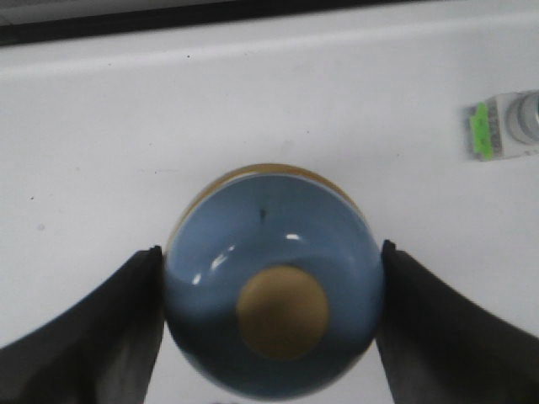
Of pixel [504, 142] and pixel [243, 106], pixel [504, 142] is higher.
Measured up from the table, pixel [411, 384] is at 17.8cm.
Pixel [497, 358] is 20.6cm above the table.
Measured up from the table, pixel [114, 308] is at 18.5cm.
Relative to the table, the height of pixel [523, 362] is 20.8cm.
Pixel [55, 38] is 0.0cm above the table.
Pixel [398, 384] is 17.2cm above the table.
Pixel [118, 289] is 17.8cm above the table.
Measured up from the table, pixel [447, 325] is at 19.3cm.
